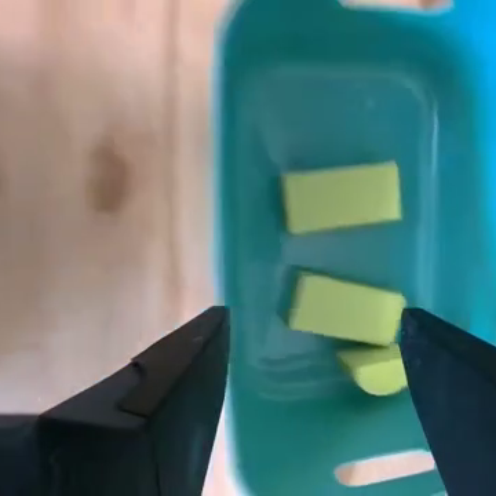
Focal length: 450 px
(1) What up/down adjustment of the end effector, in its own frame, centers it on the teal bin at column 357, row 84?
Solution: up: 5.8 centimetres
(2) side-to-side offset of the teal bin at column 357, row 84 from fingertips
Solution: right: 2.8 centimetres
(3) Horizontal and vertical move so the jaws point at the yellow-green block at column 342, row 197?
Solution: right: 1.9 centimetres, then up: 0.4 centimetres
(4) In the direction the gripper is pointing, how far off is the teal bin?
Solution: about 15.1 centimetres
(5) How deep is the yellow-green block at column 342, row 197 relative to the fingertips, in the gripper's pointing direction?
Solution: about 12.5 centimetres
